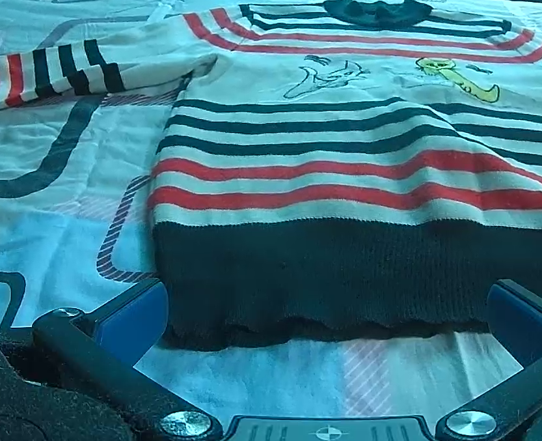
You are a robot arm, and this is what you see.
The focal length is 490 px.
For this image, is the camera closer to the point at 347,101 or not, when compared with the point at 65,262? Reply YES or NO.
NO
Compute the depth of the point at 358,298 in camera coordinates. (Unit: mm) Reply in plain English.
Looks like 328 millimetres.
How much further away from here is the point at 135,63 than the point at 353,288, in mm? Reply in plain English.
206 millimetres behind.
